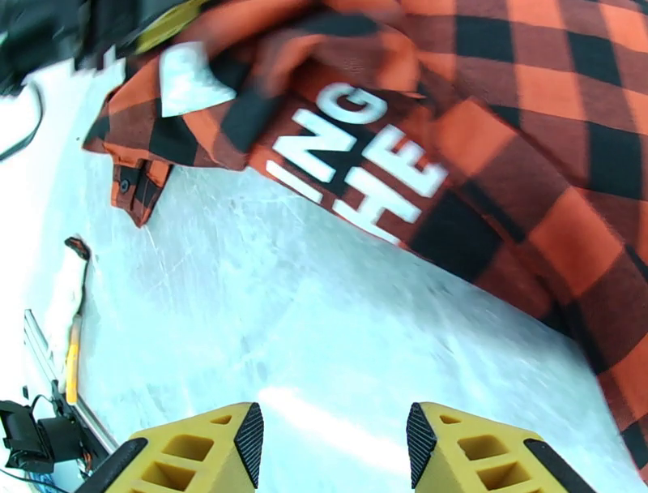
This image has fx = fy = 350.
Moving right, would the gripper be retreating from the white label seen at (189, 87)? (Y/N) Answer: Y
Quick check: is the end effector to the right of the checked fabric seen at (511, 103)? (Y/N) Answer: N
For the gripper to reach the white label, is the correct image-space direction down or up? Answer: up
